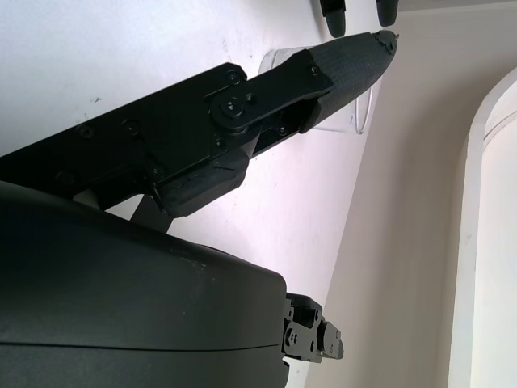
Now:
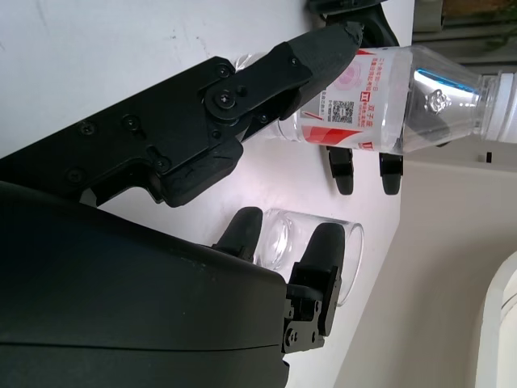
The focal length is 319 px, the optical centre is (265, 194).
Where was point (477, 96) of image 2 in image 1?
out of view
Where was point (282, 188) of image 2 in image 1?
[278, 26]
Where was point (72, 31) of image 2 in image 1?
out of view
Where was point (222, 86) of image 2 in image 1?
on the gripper
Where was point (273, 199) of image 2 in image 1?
[271, 39]
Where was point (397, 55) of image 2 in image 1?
out of view
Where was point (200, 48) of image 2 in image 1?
out of view
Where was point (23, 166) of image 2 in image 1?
on the gripper
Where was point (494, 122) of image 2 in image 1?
out of view
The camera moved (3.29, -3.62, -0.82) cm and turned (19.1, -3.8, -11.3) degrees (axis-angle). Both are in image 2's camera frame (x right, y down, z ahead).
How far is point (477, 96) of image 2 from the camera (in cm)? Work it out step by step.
Same point in image 1: out of view, so can't triangulate
Depth by eye ~ 13.3 cm
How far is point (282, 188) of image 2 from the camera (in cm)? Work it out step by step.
Same point in image 1: (278, 26)
Lens distortion: small
Corrected for the turn = (278, 26) rotated by (-19.1, 3.8, 11.3) degrees = (317, 151)
Disparity in y = 151 - 188 = -37 px
Pixels from centre = 151 - 194 = -43 px
Depth = (focal length * move down - pixels from centre * move ahead) / disparity = (319 * (-3.62) - (-43) * (-0.82)) / (-37) = (-1154.78 - 35.26) / (-37) = -1190.04 / (-37) = 32.2 cm
